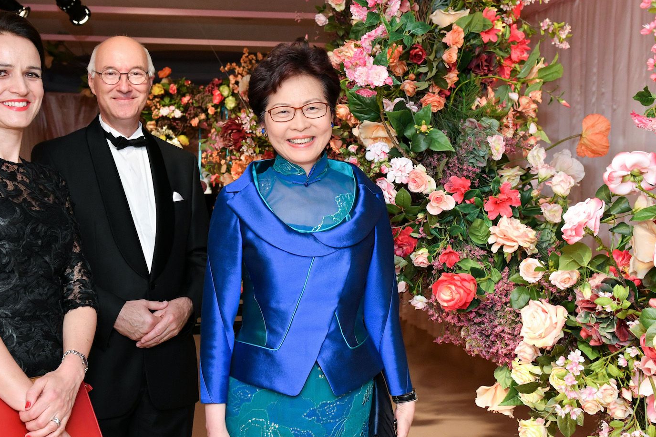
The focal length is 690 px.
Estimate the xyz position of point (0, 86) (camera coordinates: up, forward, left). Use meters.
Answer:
(0.31, 1.55, 0.76)

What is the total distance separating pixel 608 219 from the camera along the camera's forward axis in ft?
5.53

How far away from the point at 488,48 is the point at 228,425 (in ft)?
4.99

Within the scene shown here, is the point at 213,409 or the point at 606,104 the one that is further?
the point at 606,104

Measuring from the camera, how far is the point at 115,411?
2041 mm

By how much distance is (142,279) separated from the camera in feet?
6.89

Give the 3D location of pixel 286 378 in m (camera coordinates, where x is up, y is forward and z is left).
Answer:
(-0.37, 1.62, 0.10)

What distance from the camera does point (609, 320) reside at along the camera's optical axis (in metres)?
1.81

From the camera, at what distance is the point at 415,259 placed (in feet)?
7.54

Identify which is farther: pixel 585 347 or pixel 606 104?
pixel 606 104

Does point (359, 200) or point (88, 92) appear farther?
point (88, 92)

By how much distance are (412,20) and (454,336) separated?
1100 mm

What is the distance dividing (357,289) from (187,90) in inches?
200

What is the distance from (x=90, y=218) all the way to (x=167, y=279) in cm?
30

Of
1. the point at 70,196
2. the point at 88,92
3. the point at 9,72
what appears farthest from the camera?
the point at 88,92

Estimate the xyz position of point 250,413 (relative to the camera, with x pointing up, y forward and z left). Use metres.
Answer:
(-0.46, 1.66, 0.19)

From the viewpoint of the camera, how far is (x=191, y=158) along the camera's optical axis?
234 cm

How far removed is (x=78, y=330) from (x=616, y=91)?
4.23m

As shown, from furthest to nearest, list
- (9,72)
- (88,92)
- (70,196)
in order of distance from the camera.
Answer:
(88,92) → (70,196) → (9,72)

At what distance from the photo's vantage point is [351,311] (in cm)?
170

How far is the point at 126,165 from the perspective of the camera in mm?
2187

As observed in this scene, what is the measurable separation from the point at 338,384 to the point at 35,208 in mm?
821

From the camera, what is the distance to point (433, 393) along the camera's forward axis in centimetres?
477
